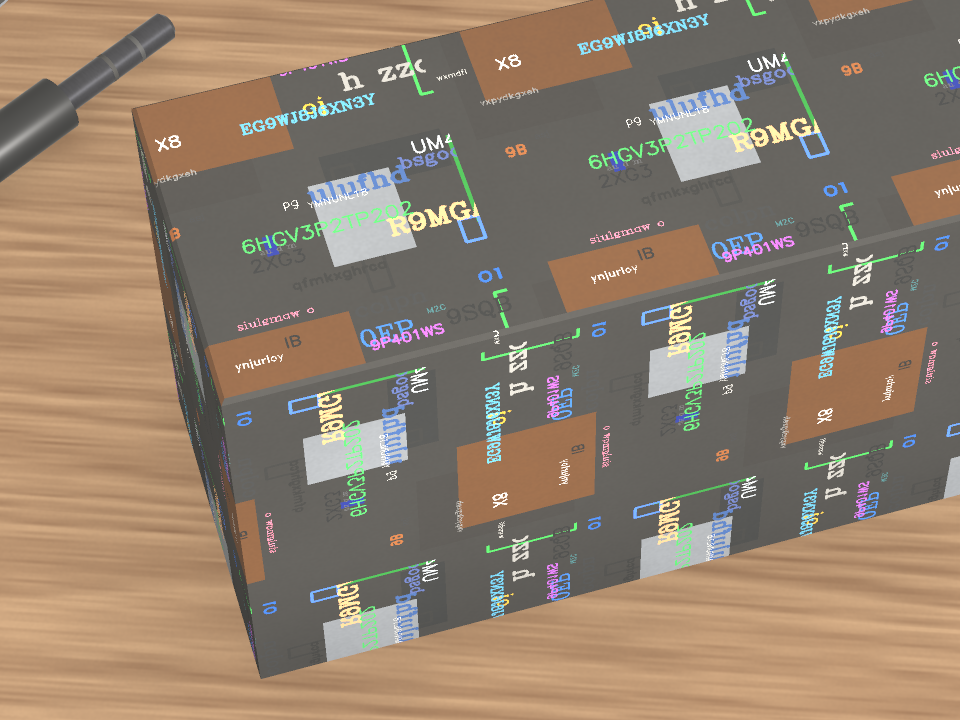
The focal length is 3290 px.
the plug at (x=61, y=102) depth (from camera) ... 26.6 inches.
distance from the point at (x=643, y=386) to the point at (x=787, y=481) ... 2.1 inches.
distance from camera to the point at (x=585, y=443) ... 22.6 inches.
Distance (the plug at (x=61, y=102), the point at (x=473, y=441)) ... 6.1 inches.
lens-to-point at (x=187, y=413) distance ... 24.7 inches.
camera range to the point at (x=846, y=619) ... 24.2 inches.
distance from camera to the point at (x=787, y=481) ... 23.9 inches.
